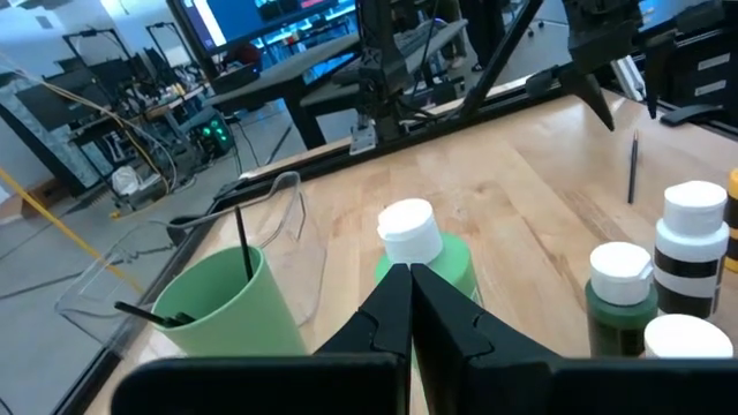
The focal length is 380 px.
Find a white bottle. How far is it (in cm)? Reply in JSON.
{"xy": [693, 232], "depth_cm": 21.0}
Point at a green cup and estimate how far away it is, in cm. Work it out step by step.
Position in the image: (245, 326)
Endpoints: (156, 302), (285, 302)
Apparent size = 285 - 156 = 129 px
True size ≈ 9.2 cm
Distance = focal length * true size / apparent size = 380 * 9.2 / 129 = 27.1 cm
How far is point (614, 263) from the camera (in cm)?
18.9
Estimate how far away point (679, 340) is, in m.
0.147
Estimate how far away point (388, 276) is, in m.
0.095
